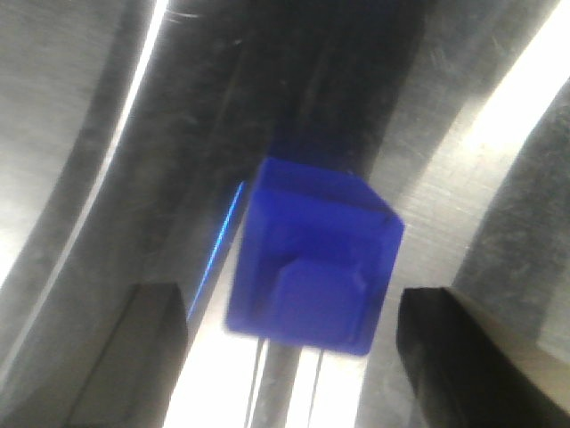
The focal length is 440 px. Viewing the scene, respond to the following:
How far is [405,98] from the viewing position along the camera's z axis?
6.63 inches

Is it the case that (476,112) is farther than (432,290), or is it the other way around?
(476,112)

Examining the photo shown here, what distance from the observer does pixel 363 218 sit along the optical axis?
113 mm

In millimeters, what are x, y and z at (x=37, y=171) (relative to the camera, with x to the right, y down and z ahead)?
(-95, -12, 170)

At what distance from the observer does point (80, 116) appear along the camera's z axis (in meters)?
0.168

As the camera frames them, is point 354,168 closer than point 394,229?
No

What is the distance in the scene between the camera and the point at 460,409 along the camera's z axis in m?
0.076

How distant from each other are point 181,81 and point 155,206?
0.158ft

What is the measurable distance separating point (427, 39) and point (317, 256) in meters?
0.101

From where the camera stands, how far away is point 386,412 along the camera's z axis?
7.82 inches

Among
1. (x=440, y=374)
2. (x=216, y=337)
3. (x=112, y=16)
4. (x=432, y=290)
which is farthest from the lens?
(x=216, y=337)

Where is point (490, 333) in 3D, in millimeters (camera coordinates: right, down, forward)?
(38, 25, 85)

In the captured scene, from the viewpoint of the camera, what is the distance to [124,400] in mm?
72

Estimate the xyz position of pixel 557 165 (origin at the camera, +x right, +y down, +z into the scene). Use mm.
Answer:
(105, -14, 174)

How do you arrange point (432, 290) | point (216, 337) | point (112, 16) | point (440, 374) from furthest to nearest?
point (216, 337) > point (112, 16) > point (432, 290) > point (440, 374)

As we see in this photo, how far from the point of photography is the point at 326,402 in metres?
0.196

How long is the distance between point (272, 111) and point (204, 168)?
3.4 cm

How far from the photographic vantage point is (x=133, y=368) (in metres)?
0.078

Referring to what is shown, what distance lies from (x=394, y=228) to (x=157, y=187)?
0.317 feet

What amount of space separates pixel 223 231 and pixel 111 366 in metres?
0.100

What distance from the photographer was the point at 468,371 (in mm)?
80

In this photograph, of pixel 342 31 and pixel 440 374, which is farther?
pixel 342 31

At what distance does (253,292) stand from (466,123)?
110 mm
